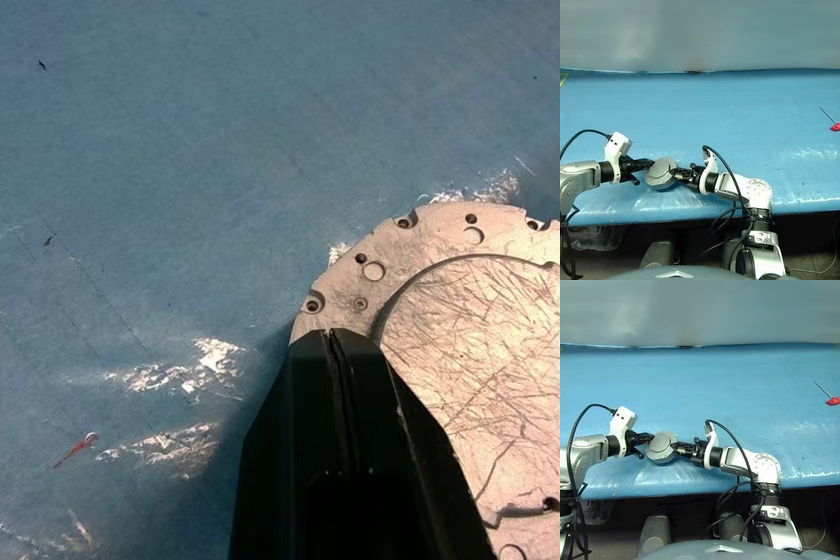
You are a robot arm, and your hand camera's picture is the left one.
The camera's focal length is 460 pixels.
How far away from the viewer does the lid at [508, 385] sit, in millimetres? 104
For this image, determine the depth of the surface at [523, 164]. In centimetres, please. 20.2
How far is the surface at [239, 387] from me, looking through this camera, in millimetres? 135
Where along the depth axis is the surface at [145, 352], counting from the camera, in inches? 5.3
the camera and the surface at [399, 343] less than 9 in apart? Yes
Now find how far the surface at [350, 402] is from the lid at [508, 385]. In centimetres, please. 5.2
